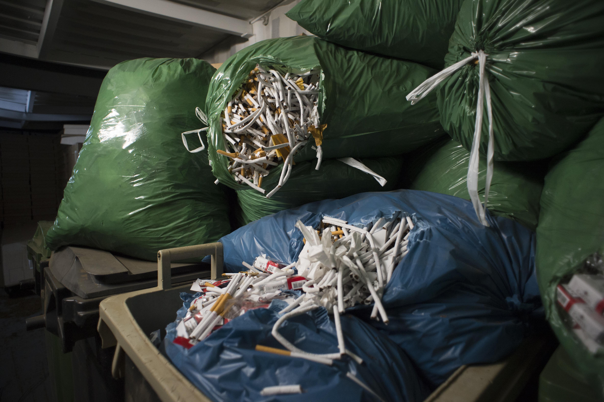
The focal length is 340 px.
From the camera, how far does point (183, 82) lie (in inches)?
47.9

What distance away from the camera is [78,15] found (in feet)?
7.64

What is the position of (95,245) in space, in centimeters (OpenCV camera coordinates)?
(-74, 16, 122)

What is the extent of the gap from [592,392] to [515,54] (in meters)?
0.55

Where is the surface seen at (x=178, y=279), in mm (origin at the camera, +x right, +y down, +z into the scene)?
(-382, 243, 1053)

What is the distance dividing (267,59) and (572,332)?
32.4 inches

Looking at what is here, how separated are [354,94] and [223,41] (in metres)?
2.34

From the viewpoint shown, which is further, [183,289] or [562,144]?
[183,289]

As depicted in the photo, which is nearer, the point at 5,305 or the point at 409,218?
the point at 409,218

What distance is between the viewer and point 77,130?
160 inches

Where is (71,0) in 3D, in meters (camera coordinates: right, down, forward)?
(-1.43, -1.25, 2.11)

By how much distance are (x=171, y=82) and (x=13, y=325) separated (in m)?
2.61

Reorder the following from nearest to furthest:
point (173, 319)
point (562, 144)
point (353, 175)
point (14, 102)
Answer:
point (562, 144), point (173, 319), point (353, 175), point (14, 102)

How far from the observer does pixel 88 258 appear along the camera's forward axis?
1.11 m

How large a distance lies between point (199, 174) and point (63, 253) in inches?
22.3

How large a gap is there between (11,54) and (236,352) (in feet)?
11.3

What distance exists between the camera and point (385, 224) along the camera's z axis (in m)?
0.76

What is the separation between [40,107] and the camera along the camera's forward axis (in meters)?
4.46

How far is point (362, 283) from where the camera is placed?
659 millimetres

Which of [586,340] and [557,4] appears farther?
[557,4]

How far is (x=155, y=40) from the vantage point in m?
2.82

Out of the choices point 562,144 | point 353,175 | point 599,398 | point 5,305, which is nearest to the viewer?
point 599,398

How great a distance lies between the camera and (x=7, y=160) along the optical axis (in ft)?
14.6
